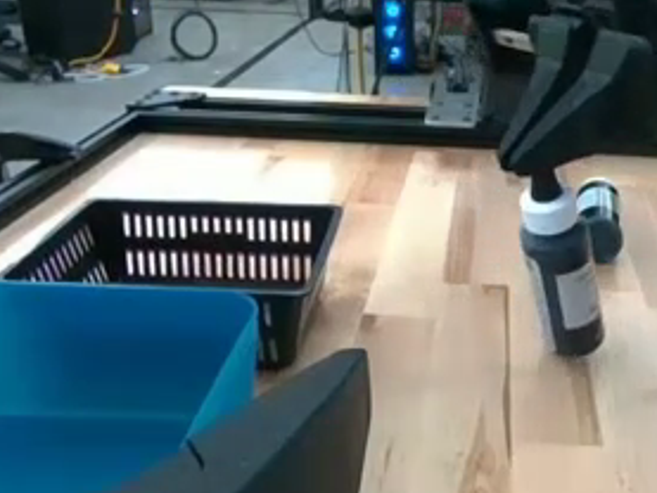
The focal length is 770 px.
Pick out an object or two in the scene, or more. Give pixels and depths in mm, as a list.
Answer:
- small dark bottle (558, 290): 377 mm

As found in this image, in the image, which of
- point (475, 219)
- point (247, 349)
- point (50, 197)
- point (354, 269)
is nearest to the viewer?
point (247, 349)

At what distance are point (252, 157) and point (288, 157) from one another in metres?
0.03

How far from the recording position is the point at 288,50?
500.8cm

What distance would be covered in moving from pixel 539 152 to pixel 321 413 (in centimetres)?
27.5

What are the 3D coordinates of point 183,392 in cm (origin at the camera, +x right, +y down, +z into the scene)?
(-6.4, 6.7, 37.5)

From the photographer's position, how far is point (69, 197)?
64.9cm

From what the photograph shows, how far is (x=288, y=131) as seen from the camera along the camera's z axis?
2.570 ft

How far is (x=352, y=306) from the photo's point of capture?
47.4cm

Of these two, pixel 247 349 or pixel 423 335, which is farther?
pixel 423 335

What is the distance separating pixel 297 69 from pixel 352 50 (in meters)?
3.34

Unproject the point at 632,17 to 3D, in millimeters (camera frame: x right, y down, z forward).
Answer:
(141, -107, 338)

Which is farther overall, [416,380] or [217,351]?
[416,380]

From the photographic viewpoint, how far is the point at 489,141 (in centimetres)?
73.8

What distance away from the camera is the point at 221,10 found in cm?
565.9

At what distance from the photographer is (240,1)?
18.688 feet

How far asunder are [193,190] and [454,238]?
22.5 cm

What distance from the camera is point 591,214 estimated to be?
0.52m
